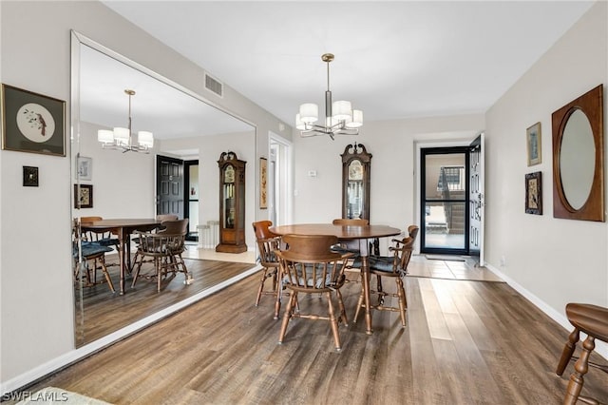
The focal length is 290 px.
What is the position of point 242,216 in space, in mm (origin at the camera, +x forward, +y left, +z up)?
(4484, 959, -215)

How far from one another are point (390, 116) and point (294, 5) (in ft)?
11.1

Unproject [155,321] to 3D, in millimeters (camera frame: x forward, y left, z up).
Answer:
(2543, 1319, -1058)

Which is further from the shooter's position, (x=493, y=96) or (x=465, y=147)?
(x=465, y=147)

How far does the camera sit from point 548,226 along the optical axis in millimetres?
2783

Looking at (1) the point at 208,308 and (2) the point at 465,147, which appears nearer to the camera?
(1) the point at 208,308

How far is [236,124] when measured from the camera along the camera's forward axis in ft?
13.0

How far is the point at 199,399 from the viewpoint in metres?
1.56

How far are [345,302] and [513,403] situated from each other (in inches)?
65.6

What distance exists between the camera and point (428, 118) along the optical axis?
5.12m

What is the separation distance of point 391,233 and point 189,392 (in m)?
2.01

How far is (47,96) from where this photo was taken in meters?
1.77

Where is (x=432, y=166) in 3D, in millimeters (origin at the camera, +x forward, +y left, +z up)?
(5793, -2601, 720)

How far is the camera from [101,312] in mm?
2389

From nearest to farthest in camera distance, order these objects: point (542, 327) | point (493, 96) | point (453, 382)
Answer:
point (453, 382) < point (542, 327) < point (493, 96)

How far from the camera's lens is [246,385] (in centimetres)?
168

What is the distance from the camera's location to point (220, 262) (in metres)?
4.21

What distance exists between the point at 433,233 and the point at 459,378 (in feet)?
14.6

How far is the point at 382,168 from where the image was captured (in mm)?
5344

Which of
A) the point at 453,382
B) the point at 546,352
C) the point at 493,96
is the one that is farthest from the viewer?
the point at 493,96

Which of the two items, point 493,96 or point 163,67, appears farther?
point 493,96

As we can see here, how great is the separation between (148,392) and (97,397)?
0.84ft

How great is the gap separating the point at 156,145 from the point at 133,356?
1.91m
